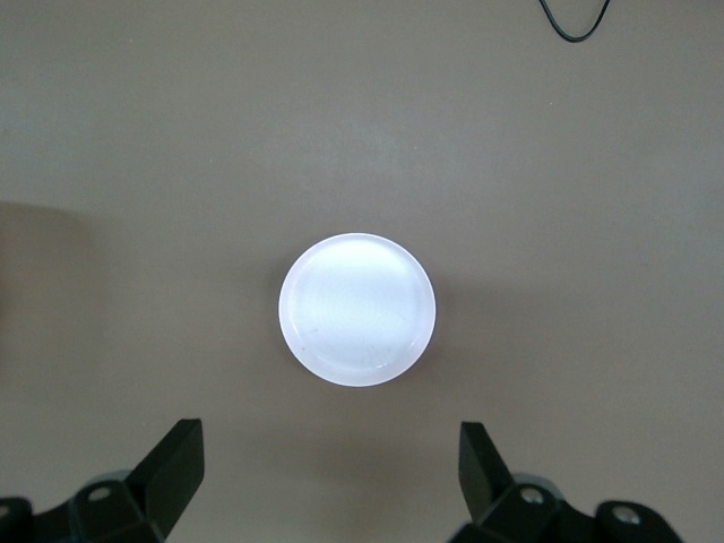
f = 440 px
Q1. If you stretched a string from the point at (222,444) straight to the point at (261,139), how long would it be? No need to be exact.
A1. About 39 centimeters.

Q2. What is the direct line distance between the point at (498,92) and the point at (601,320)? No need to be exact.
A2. They're about 30 centimeters apart.

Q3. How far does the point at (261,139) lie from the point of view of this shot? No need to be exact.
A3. The point at (261,139) sits about 51 centimeters away.

